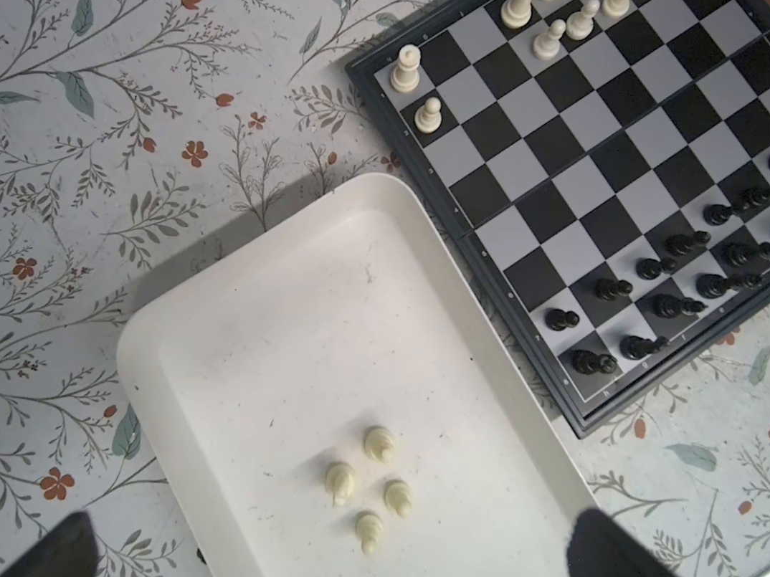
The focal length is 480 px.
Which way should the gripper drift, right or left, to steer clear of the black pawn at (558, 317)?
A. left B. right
A.
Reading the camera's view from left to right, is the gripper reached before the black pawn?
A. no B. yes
B.
